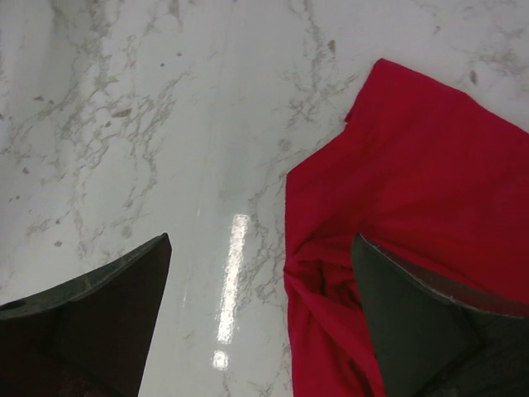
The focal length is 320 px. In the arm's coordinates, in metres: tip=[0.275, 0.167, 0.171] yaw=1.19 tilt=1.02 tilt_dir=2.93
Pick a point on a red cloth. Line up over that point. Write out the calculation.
Red cloth: at (423, 174)
Going straight down, the gripper lands at: (300, 243)
Gap right in the image ≈ 0.104 m
Gap up in the image ≈ 0.058 m
Image right, in the arm's axes = (cos(yaw), sin(yaw)) = (cos(1.19), sin(1.19)) = (0.372, 0.928)
Image up, in the arm's axes = (-sin(yaw), cos(yaw)) = (-0.928, 0.372)
Move = gap right × image right + gap up × image up = 0.104 × (0.372, 0.928) + 0.058 × (-0.928, 0.372) = (-0.015, 0.118) m
New position = tip + move = (0.275, 0.167) + (-0.015, 0.118) = (0.260, 0.285) m
Length of the move = √((-0.015)² + 0.118²) = 0.119 m
Already lined up (within 0.02 m)? 0.119 ≥ 0.02, so no
